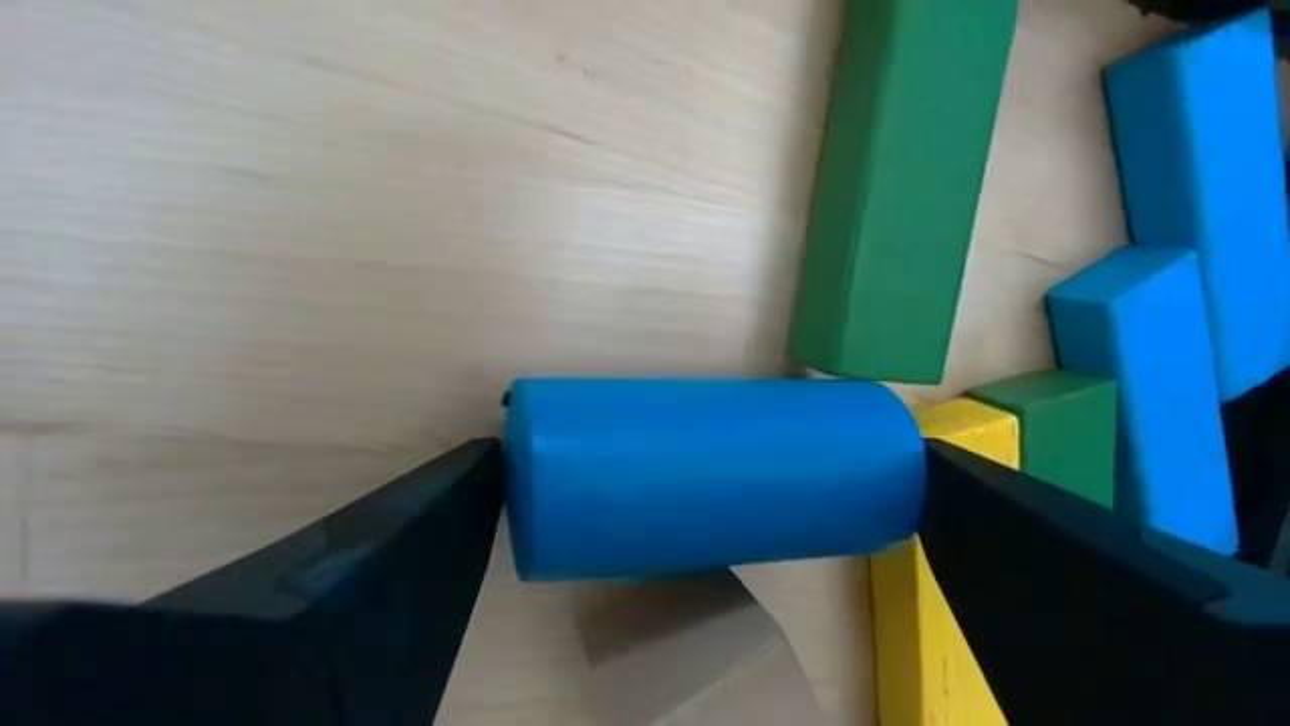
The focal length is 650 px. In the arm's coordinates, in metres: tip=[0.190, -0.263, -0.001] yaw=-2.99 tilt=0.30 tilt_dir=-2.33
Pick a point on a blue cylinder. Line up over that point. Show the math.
Blue cylinder: at (710, 478)
Where the gripper would land: (704, 468)
Error right in the image ≈ -0.004 m
Error up in the image ≈ 0.005 m
Image right, in the arm's axes = (cos(yaw), sin(yaw)) = (cos(-2.99), sin(-2.99)) = (-0.989, -0.151)
Image up, in the arm's axes = (-sin(yaw), cos(yaw)) = (0.151, -0.989)
Move = error right * image right + error up * image up = -0.004 * (-0.989, -0.151) + 0.005 * (0.151, -0.989) = (0.005, -0.004) m
Target = tip + move = (0.190, -0.263) + (0.005, -0.004) = (0.195, -0.267) m
Distance to move = sqrt(0.005^2 + (-0.004)^2) = 0.006 m
Lined up before the move (within 0.02 m)? 0.006 < 0.02, so yes
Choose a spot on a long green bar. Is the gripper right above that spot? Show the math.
Long green bar: at (901, 182)
Where the gripper would land: (704, 468)
Error right in the image ≈ 0.030 m
Error up in the image ≈ 0.047 m
Image right, in the arm's axes = (cos(yaw), sin(yaw)) = (cos(-2.99), sin(-2.99)) = (-0.989, -0.151)
Image up, in the arm's axes = (-sin(yaw), cos(yaw)) = (0.151, -0.989)
Move = error right * image right + error up * image up = 0.030 * (-0.989, -0.151) + 0.047 * (0.151, -0.989) = (-0.023, -0.051) m
Target = tip + move = (0.190, -0.263) + (-0.023, -0.051) = (0.167, -0.314) m
Distance to move = sqrt((-0.023)^2 + (-0.051)^2) = 0.056 m
Lined up (within 0.02 m)? 0.056 >= 0.02, so no
